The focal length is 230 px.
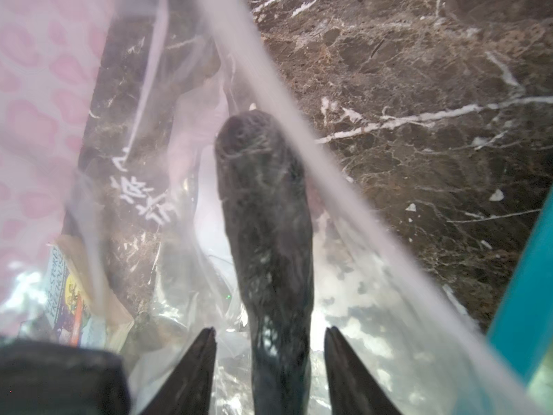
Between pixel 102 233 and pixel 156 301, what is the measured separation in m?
0.157

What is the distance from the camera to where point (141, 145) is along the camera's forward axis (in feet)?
1.121

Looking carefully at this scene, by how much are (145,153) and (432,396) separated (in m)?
0.401

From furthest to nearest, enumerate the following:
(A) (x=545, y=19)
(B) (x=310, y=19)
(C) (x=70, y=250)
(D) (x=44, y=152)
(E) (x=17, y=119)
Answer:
(D) (x=44, y=152)
(E) (x=17, y=119)
(C) (x=70, y=250)
(B) (x=310, y=19)
(A) (x=545, y=19)

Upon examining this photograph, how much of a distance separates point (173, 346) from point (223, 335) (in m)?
0.079

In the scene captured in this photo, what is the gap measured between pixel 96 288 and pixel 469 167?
444 millimetres

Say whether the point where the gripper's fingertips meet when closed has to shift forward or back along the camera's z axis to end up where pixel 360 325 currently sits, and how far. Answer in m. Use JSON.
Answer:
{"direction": "forward", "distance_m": 0.102}

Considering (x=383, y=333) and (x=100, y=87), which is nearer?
(x=383, y=333)

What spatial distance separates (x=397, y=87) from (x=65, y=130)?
1.927 ft

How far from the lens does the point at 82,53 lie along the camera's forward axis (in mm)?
455

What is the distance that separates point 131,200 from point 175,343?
0.652 feet

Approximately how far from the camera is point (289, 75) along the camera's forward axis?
25.1 cm

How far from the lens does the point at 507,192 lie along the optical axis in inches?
6.61

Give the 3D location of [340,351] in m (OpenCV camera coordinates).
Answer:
(0.021, 0.045, 0.078)

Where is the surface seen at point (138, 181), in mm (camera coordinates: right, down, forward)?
(-204, -37, 335)

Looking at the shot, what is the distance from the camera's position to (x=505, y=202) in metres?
0.168

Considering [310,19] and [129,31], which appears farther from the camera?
[129,31]

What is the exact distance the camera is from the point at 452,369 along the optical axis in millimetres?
169

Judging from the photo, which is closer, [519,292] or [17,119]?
[519,292]

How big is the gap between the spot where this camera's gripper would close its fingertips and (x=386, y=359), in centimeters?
14.3

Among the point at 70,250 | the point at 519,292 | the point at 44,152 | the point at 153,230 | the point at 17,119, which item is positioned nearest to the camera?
the point at 519,292

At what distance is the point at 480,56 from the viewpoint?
18.3 centimetres

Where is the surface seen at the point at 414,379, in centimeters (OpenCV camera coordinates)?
(10.2, 11.9, 17.7)

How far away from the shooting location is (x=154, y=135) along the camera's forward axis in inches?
13.06

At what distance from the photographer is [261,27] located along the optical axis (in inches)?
10.78

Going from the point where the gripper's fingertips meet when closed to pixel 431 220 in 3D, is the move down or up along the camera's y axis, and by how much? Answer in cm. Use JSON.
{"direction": "up", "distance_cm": 4.1}

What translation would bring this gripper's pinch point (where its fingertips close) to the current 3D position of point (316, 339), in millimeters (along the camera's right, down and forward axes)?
(40, 60, 115)
